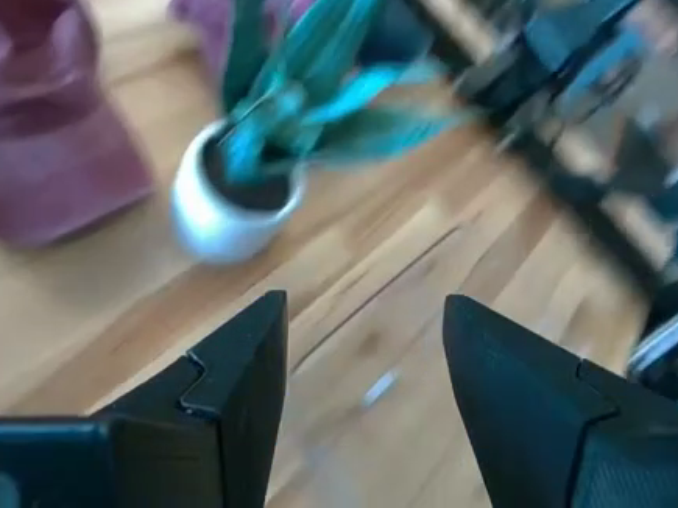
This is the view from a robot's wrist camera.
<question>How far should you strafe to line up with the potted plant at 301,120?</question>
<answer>left by 1.1 inches</answer>
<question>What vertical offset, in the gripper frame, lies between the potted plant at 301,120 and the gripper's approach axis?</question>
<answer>up by 0.5 inches</answer>
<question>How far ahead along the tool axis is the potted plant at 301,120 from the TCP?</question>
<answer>~8.8 inches</answer>
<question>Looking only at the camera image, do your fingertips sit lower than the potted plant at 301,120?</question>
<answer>yes</answer>
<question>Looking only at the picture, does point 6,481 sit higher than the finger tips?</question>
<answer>no</answer>
